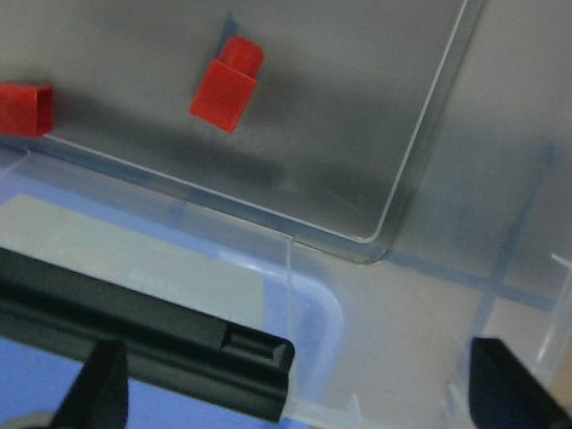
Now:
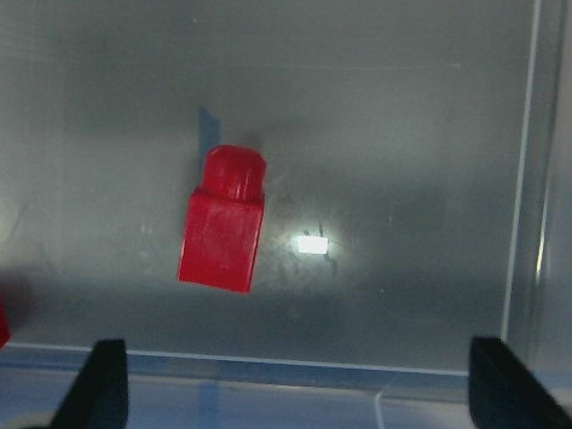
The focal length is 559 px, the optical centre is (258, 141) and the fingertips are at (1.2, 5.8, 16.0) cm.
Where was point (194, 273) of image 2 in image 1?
[200, 110]
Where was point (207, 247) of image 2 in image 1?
[214, 95]
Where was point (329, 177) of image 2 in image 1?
[301, 81]
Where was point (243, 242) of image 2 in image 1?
[238, 100]
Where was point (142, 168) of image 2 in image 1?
[178, 40]
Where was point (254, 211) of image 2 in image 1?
[251, 83]
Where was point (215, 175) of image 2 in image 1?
[232, 53]
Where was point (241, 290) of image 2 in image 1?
[227, 131]
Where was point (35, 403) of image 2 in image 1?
[63, 176]
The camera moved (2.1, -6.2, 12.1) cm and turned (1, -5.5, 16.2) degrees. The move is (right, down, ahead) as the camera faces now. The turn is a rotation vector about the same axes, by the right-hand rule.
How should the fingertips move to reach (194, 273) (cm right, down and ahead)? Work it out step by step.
In image 1: (200, 110)
Lens distortion: small
Corrected for the turn = (200, 110) rotated by (-1, 5.5, -16.2) degrees = (248, 130)
Parallax in y = 130 - 273 = -143 px
Pixels from centre = 130 - 141 = -11 px
Depth = (focal length * move down - pixels from centre * move ahead) / parallax = (559 * (-6.2) - (-11) * 12.1) / (-143) = (-3465.8 - (-133.1)) / (-143) = -3332.7 / (-143) = 23.3 cm
Right of the camera = (x - centre x) * depth / focal length = (194 - 258) * 23.3 / 559 = -2.7 cm
Down from the camera = (y - centre y) * depth / focal length = (273 - 141) * 23.3 / 559 = 5.5 cm
From the fingertips = (right, down, depth) - fingertips = (-2.7, 5.5, 23.3) - (1.2, 5.8, 16.0) = (-3.9, -0.3, 7.3) cm
Between the fingers? no
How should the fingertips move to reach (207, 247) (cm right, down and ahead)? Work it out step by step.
In image 1: (214, 95)
Lens distortion: small
Corrected for the turn = (214, 95) rotated by (-1, 5.5, -16.2) degrees = (257, 111)
Parallax in y = 111 - 247 = -136 px
Pixels from centre = 111 - 141 = -30 px
Depth = (focal length * move down - pixels from centre * move ahead) / parallax = (559 * (-6.2) - (-30) * 12.1) / (-136) = (-3465.8 - (-363)) / (-136) = -3102.8 / (-136) = 22.8 cm
Right of the camera = (x - centre x) * depth / focal length = (207 - 258) * 22.8 / 559 = -2.1 cm
Down from the camera = (y - centre y) * depth / focal length = (247 - 141) * 22.8 / 559 = 4.3 cm
From the fingertips = (right, down, depth) - fingertips = (-2.1, 4.3, 22.8) - (1.2, 5.8, 16.0) = (-3.3, -1.5, 6.8) cm
Between the fingers? no
